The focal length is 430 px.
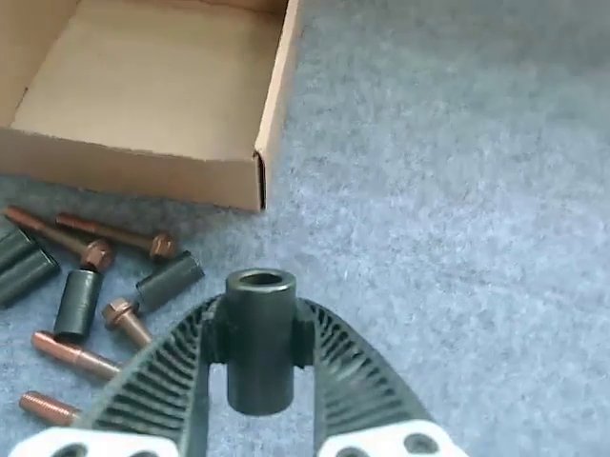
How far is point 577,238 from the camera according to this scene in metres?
0.279

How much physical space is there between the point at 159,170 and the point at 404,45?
221 mm

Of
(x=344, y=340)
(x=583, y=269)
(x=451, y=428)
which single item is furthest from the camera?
(x=583, y=269)

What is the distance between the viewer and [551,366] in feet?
0.798

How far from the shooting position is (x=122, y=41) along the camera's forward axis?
13.11 inches

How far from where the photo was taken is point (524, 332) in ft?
0.823

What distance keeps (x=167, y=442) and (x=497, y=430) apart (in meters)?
0.209

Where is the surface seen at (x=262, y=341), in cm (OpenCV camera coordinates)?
(-1.3, 2.9, 11.0)

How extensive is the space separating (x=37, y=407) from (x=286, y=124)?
8.72 inches

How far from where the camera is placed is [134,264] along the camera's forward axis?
0.258 metres

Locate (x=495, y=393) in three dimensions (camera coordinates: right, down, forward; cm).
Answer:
(10.0, 9.0, 23.5)

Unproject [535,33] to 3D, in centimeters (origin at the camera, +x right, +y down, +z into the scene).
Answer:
(18.6, -16.2, 35.8)

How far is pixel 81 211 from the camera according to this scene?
271mm

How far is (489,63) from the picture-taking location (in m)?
0.341

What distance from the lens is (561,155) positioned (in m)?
0.307

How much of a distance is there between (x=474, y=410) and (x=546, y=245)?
0.116 meters

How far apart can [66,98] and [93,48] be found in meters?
0.051

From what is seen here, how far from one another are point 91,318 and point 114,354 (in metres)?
0.024

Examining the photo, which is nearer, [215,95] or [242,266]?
[242,266]

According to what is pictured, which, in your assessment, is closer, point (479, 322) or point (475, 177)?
point (479, 322)

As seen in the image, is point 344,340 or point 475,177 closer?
point 344,340

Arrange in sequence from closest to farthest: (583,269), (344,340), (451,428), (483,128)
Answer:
(344,340)
(451,428)
(583,269)
(483,128)

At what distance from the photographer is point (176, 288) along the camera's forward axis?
243 millimetres
